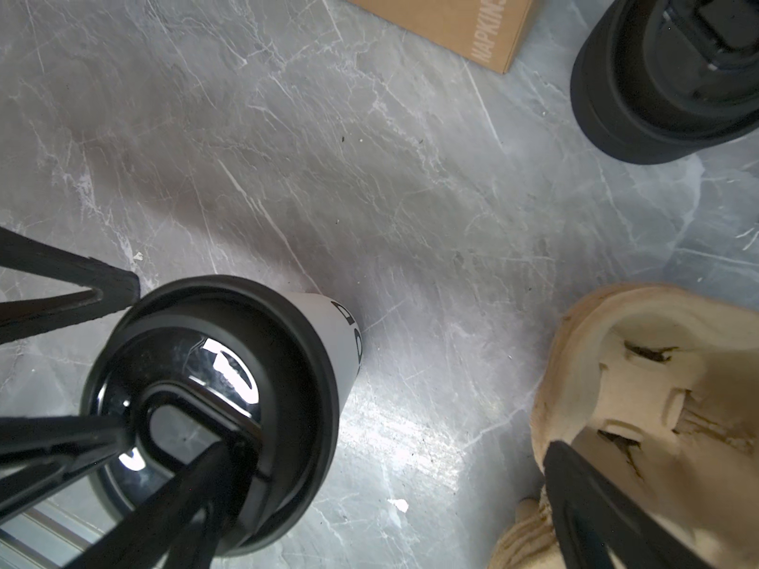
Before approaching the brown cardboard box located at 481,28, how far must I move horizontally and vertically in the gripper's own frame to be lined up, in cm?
right by 4.9 cm, then up by 12.3 cm
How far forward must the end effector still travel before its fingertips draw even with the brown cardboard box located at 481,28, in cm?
14.8 cm
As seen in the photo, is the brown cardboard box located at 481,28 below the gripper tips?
no
